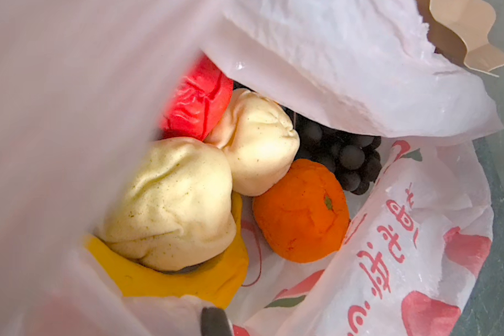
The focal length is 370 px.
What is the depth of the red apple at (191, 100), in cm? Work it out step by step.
Real span ≈ 2.9 cm
Opposite edges: (176, 91), (221, 117)
Span in the image = sqrt((221 - 176)^2 + (117 - 91)^2) = 52 px
Depth = focal length * real span / span in the image = 370 * 2.9 / 52 = 20.6 cm
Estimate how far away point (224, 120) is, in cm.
21.8
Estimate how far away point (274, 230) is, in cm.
23.2
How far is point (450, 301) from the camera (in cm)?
17.7
